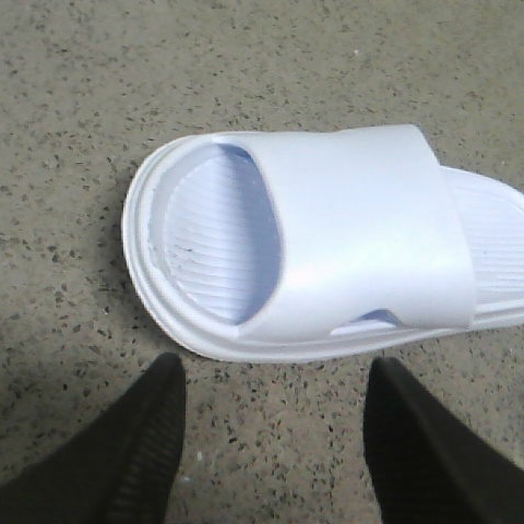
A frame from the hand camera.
Q1. What is the Euclidean distance from the gripper fingertips to the slipper at (278, 246)? No need to be exact. Reply in plain English.
A1. Distance from the fingertips to the slipper at (278, 246): 0.08 m.

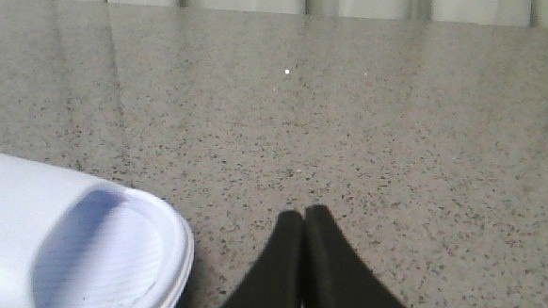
Q2. What is the Euclidean distance from the gripper fingertips to the slipper at (97, 251)? No need to be exact. Reply in plain English.
A2. Distance from the fingertips to the slipper at (97, 251): 0.11 m.

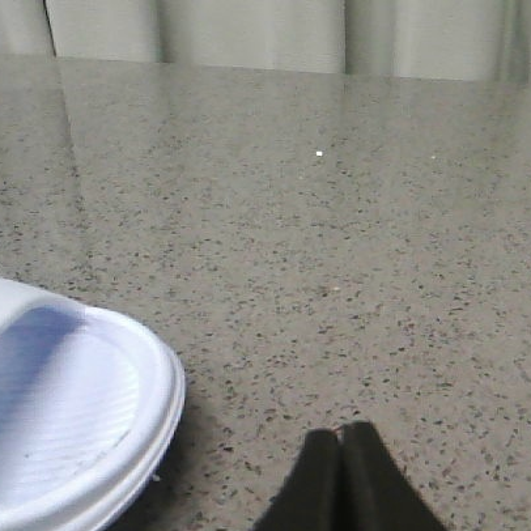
Q3. What is the Euclidean distance from the gripper fingertips to the slipper at (51, 398)? No need to be exact. Reply in plain English.
A3. Distance from the fingertips to the slipper at (51, 398): 0.11 m.

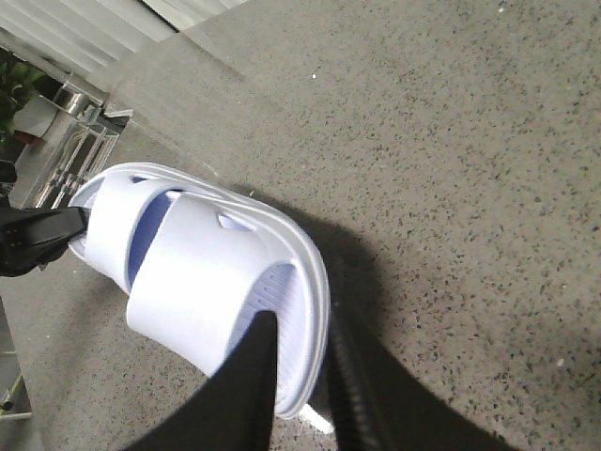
Q4. What is the Euclidean distance from the gripper fingertips to the slipper? No need to be exact. Reply in plain English.
A4. Distance from the fingertips to the slipper: 0.15 m.

